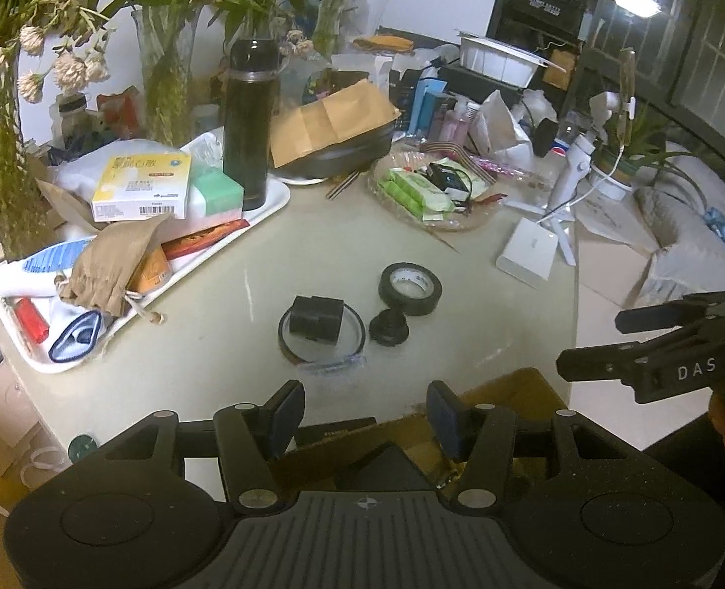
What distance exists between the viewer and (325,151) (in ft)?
1.747

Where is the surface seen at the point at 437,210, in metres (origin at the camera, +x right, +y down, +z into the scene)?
(0.111, -0.126, 0.533)

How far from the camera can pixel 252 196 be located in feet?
1.618

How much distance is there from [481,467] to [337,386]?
0.904 ft

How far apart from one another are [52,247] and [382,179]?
49.3cm

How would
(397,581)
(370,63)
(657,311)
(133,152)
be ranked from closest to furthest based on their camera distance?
(397,581), (657,311), (133,152), (370,63)

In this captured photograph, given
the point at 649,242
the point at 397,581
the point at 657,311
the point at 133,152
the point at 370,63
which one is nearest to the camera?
the point at 397,581

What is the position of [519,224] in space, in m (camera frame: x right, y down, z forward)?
(0.267, -0.120, 0.583)

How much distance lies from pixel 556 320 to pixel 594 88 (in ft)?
5.343

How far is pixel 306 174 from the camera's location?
1.857 ft

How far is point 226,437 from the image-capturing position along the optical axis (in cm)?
7.9

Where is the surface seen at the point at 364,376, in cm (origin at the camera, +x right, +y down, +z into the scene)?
(0.2, 7.9, 34.8)

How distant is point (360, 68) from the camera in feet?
2.252

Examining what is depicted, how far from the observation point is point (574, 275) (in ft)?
1.807

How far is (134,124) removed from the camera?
64.2 centimetres

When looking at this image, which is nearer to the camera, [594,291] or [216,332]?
[216,332]

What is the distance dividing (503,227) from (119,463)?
0.637 m

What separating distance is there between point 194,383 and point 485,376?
291mm

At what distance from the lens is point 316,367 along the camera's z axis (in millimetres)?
339

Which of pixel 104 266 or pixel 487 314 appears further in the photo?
pixel 487 314

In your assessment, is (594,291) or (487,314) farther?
(594,291)

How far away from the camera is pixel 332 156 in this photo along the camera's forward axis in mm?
543

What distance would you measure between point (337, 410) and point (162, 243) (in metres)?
0.285
